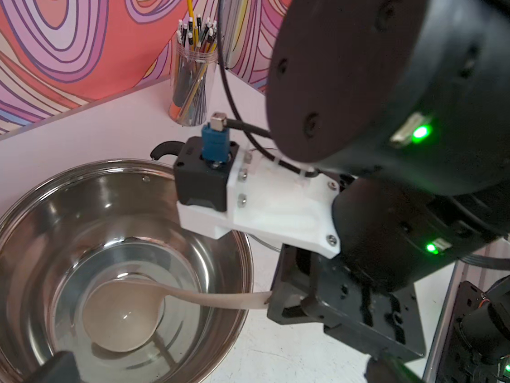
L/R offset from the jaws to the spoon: 12.8 centimetres to the left.
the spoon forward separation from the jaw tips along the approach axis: 22.7 centimetres.
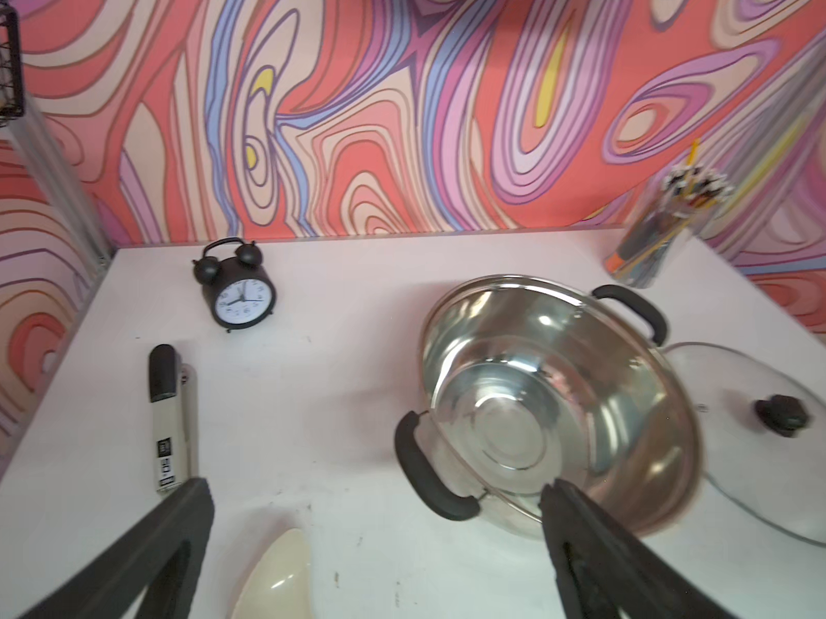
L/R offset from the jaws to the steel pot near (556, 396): 23.0 centimetres to the right.
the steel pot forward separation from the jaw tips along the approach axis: 28.5 centimetres.
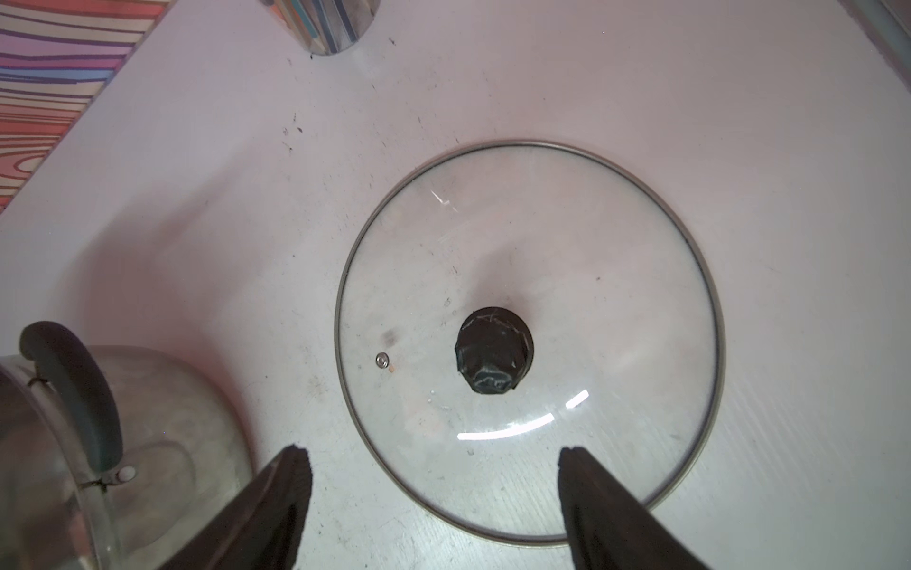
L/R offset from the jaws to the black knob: 2.5 centimetres to the right.
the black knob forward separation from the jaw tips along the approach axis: 7.1 centimetres.
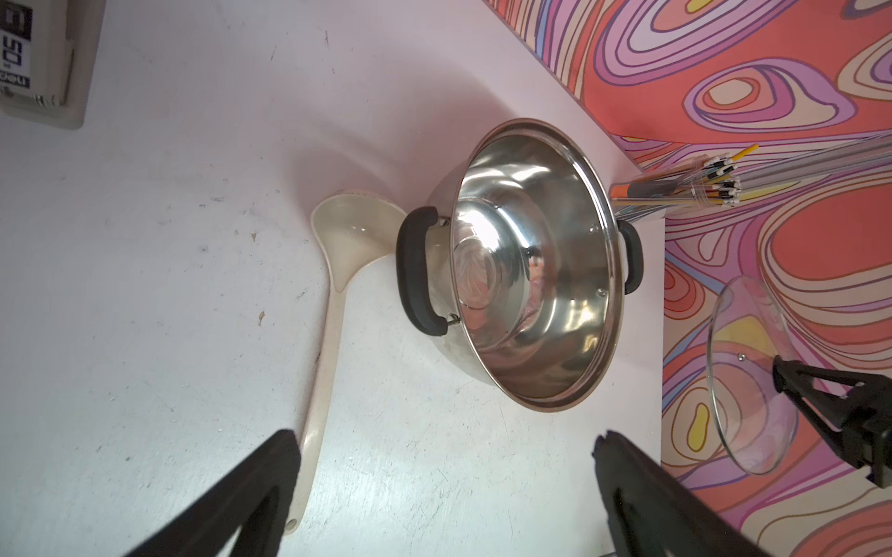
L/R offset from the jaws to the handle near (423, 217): 1.7 centimetres to the left.
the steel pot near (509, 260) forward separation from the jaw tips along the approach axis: 32.8 centimetres.
